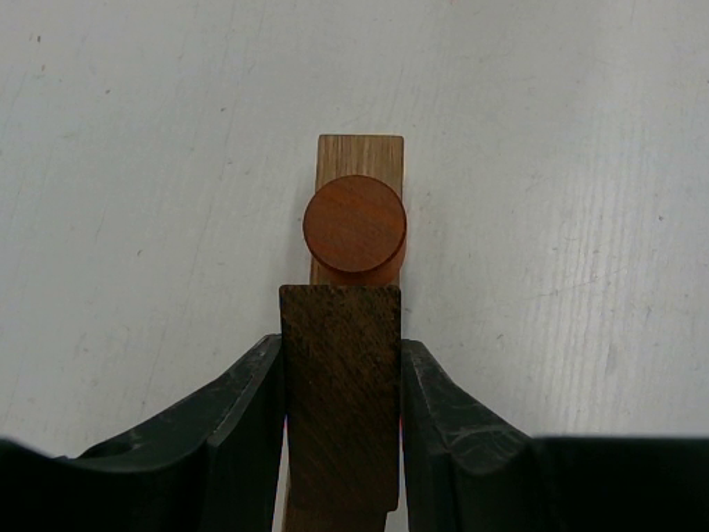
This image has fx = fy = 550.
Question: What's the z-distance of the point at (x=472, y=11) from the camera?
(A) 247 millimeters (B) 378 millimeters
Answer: (A)

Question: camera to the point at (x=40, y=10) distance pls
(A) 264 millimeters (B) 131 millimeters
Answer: (A)

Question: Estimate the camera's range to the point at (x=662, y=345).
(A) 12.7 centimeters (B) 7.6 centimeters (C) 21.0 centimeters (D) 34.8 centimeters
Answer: (C)

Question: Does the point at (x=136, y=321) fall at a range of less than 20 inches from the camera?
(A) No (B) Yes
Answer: (B)

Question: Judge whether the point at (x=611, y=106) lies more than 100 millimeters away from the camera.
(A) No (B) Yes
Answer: (B)

